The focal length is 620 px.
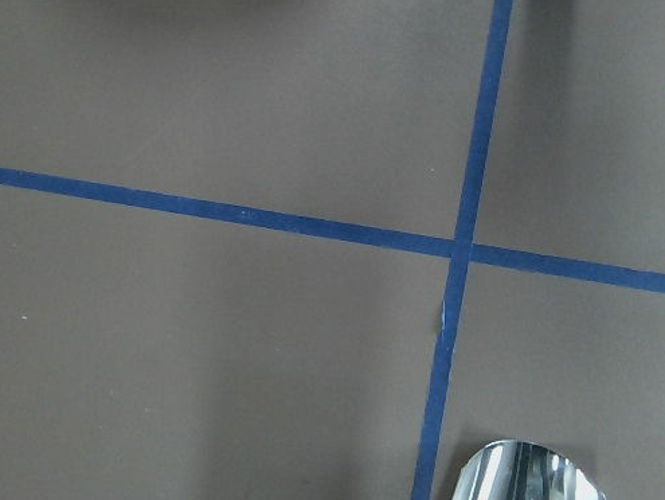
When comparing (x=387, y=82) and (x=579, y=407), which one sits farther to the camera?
(x=387, y=82)

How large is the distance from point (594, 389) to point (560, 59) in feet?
0.589

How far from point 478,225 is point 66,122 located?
0.249m

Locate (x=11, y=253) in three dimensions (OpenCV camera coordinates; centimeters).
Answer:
(-19.1, 0.2, 37.1)

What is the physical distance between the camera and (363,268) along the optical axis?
34.6cm

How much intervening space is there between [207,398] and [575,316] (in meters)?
0.208

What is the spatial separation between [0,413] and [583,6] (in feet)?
1.331

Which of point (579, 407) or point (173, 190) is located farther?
point (173, 190)

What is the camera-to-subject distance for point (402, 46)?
13.83 inches

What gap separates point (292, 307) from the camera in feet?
1.148

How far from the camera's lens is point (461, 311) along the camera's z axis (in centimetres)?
33.9

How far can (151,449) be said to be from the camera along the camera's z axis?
1.162ft

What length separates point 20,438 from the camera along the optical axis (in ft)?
1.193

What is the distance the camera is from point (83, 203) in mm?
368

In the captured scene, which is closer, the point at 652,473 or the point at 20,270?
the point at 652,473

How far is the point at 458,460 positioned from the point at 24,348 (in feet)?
0.843

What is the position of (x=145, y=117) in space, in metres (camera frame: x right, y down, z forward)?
(-0.110, -0.078, 0.366)

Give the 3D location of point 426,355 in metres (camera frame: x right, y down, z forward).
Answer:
(0.052, 0.058, 0.340)

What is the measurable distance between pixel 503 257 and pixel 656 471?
5.36 inches

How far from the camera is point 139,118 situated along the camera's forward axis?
1.204ft

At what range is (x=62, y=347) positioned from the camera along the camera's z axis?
36.4 centimetres
